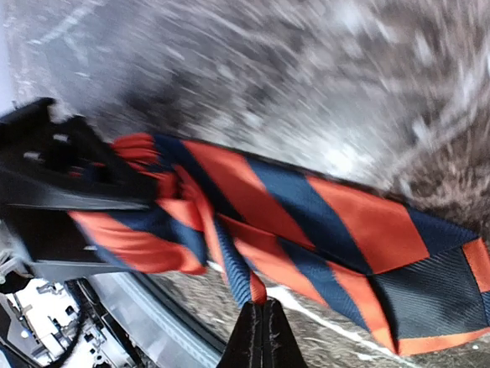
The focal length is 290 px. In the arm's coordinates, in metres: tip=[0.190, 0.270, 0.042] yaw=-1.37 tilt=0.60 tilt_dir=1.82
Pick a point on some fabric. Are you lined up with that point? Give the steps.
Fabric: pixel (411, 275)
Where the gripper would land if lowered vertically: (299, 266)
Gap right in the picture ≈ 0.044 m
Gap up in the picture ≈ 0.016 m, after correcting for the viewing angle (in raw pixels, the point is below the landing spot)
Picture right, in the arm's axes = (cos(yaw), sin(yaw)) = (cos(-1.37), sin(-1.37)) = (0.199, -0.980)
Picture up, in the arm's axes = (-sin(yaw), cos(yaw)) = (0.980, 0.199)
Move = gap right × picture right + gap up × picture up = 0.044 × (0.199, -0.980) + 0.016 × (0.980, 0.199) = (0.024, -0.040) m
Target = tip + move = (0.190, 0.270) + (0.024, -0.040) = (0.214, 0.230) m
Length of the move = √(0.024² + (-0.040)²) = 0.047 m
Lined up (within 0.02 m)? 0.047 ≥ 0.02, so no
